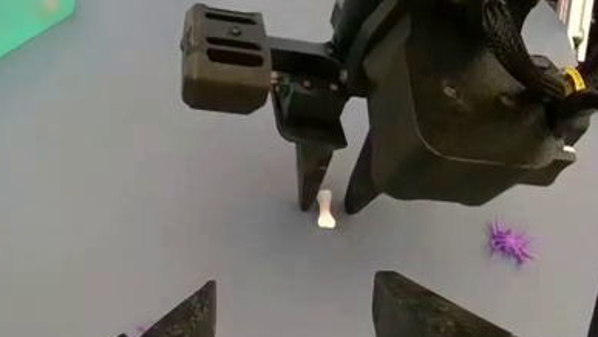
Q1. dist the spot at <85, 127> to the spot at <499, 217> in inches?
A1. 10.0

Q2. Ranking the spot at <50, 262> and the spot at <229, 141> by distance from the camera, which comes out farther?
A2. spot at <229, 141>

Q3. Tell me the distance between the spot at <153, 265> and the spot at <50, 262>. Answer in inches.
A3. 1.9

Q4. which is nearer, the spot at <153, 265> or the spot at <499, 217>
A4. spot at <153, 265>

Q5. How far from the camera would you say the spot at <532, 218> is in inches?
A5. 12.6

